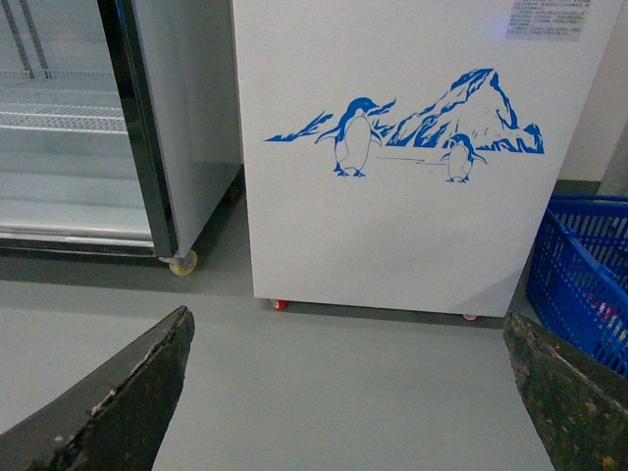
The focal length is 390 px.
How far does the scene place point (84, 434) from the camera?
0.061 meters

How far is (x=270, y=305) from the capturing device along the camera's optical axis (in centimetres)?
83.6

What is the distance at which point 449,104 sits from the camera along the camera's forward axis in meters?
0.564

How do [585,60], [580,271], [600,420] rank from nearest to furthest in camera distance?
1. [600,420]
2. [585,60]
3. [580,271]

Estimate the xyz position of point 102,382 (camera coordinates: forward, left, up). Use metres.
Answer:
(0.071, 0.039, -0.026)

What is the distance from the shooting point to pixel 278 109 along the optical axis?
0.598m

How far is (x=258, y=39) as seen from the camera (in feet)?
1.816

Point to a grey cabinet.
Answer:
[187, 118]

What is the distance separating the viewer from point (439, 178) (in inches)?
24.52

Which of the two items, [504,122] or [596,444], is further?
[504,122]

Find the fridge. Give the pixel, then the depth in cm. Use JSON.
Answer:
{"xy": [412, 158], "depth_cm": 61.2}

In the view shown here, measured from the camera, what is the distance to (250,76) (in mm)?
578

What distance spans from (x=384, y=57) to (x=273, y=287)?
45.9 cm

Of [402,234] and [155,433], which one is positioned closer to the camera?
[155,433]

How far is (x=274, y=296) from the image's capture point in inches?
31.19

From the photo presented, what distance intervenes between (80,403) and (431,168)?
0.611 m

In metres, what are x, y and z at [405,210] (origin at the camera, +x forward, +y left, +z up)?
(0.658, -0.155, 0.051)

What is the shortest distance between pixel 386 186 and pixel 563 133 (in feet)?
0.869

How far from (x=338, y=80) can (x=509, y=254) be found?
42.0 centimetres
